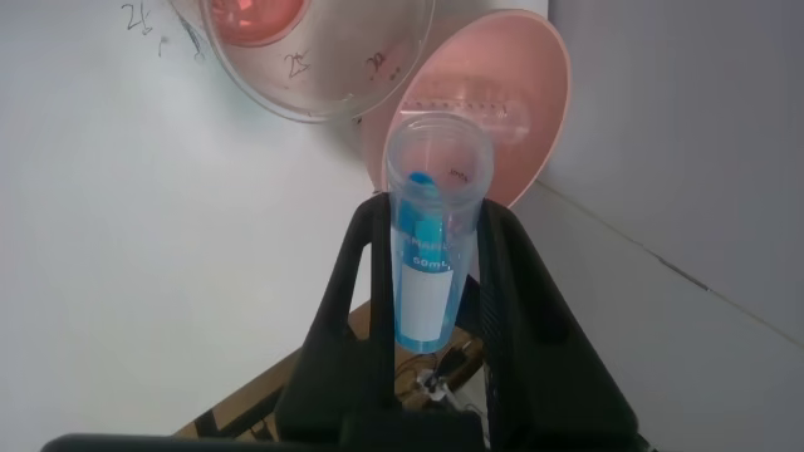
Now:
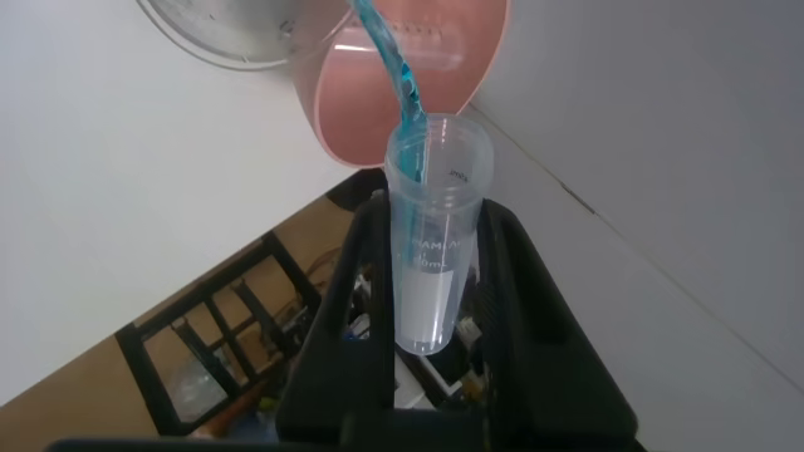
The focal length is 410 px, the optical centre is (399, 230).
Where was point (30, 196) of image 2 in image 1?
[135, 270]
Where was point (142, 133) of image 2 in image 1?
[231, 213]
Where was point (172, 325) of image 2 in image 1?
[252, 430]
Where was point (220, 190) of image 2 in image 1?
[297, 270]
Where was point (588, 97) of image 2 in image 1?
[673, 158]
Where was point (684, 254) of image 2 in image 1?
out of view
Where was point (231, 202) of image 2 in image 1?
[308, 284]
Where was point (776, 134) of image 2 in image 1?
out of view
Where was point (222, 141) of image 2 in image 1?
[301, 221]
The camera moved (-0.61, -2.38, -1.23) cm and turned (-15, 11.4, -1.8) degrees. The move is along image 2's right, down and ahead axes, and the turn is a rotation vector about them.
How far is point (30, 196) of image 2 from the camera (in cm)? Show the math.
Match in image 1: (135, 270)
Lens distortion: small
With the camera's turn undone = (135, 270) rotated by (15, -11.4, 1.8) degrees = (-4, 148)
Shift in y = 148 - 196 = -48 px
Pixels from centre = 148 - 230 = -82 px
Depth = (focal length * move down - pixels from centre * move ahead) / shift = (410 * (-2.38) - (-82) * (-1.23)) / (-48) = (-975.8 - 100.86) / (-48) = -1076.66 / (-48) = 22.4 cm
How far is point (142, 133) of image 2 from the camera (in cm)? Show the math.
Match in image 1: (231, 213)
Lens distortion: small
With the camera's turn undone = (231, 213) rotated by (15, -11.4, 1.8) degrees = (116, 85)
Shift in y = 85 - 133 = -48 px
Pixels from centre = 85 - 230 = -145 px
Depth = (focal length * move down - pixels from centre * move ahead) / shift = (410 * (-2.38) - (-145) * (-1.23)) / (-48) = (-975.8 - 178.35) / (-48) = -1154.15 / (-48) = 24.0 cm
